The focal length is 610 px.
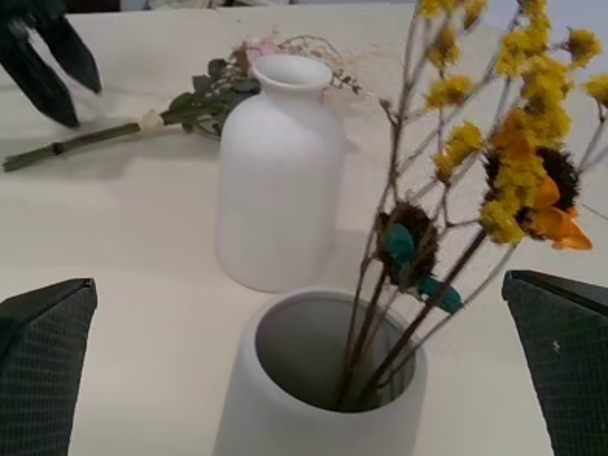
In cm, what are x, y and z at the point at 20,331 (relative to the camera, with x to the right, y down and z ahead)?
(-3.4, 1.3, 7.1)

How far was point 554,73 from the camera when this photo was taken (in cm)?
14.5

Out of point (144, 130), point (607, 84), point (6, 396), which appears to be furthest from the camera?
point (144, 130)

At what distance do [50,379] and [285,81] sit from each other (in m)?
0.299

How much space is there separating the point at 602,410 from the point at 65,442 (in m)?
0.073

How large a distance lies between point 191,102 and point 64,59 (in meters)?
0.111

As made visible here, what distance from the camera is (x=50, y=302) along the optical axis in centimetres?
8.1

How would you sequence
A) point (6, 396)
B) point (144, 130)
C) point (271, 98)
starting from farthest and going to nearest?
point (144, 130) > point (271, 98) > point (6, 396)

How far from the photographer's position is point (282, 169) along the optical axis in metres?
0.353

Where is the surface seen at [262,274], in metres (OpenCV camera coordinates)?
(-0.027, 0.030, 0.391)

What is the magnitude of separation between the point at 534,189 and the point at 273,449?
10.8cm

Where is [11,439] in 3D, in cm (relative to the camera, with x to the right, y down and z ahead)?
(-3.3, 2.4, 6.6)

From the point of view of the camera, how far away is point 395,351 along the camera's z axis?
0.642 feet

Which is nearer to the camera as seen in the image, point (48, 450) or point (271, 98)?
point (48, 450)

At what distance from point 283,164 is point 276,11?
0.546m

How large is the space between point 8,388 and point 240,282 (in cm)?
33.6

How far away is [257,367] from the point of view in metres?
0.187

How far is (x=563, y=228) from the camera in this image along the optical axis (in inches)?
5.86

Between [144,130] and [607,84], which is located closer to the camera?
[607,84]

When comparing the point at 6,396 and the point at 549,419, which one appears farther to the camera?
the point at 549,419

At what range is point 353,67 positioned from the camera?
0.701 meters

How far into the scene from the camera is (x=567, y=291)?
0.292ft

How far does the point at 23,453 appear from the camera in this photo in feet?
0.229
